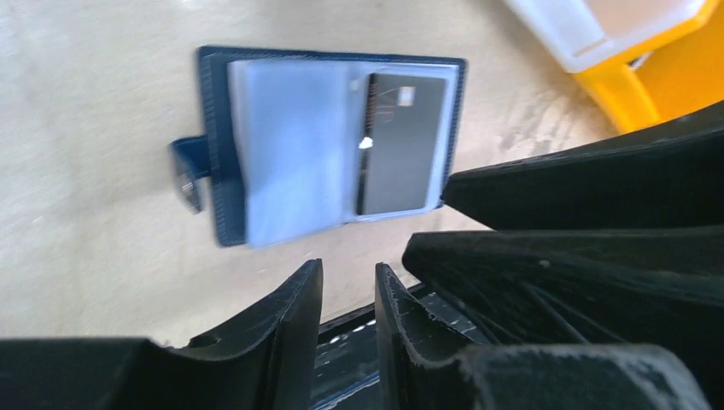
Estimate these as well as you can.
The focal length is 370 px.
Question: Find a dark grey credit card. Give the pixel, then the depth in cm.
Answer: 402,140, 22.5 cm

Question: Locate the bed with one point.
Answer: No bed in view, so I can't say.

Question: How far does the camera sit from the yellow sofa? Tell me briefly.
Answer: There isn't a yellow sofa in this view.

Question: Could you tell me how far apart pixel 224,226 and pixel 257,108 really are? Tell me briefly.
Answer: Approximately 6.8 cm.

Question: Quick check: how far is pixel 667,90 from pixel 408,342? Tell me briefly.
Answer: Straight line: 35.6 cm.

